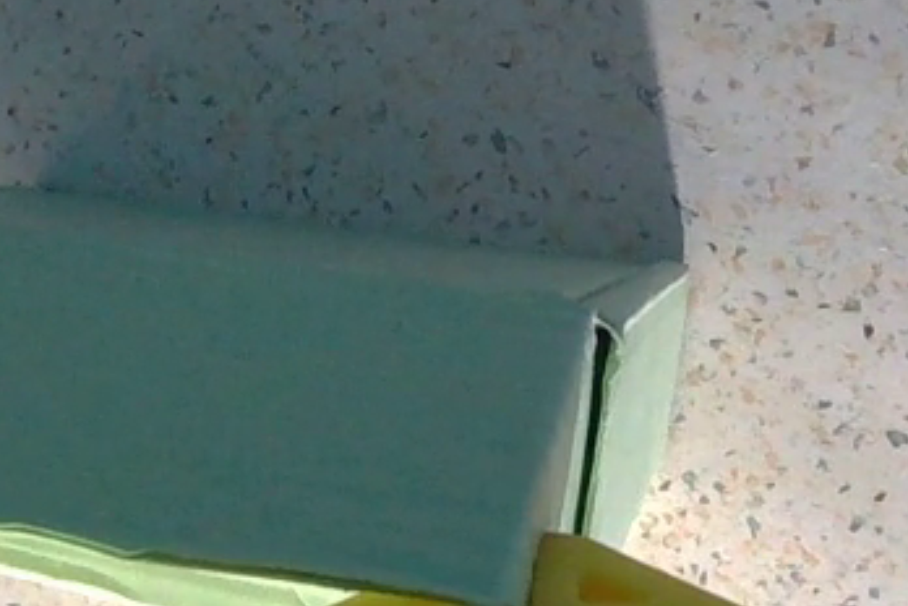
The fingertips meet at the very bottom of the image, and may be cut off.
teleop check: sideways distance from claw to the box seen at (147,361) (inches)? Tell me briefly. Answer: Looks like 1.4 in to the left.
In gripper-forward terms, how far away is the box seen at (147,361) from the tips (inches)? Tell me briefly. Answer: That'd be 0.5 in.
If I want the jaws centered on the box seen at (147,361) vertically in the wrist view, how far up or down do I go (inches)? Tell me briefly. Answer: You need 0.7 in up.
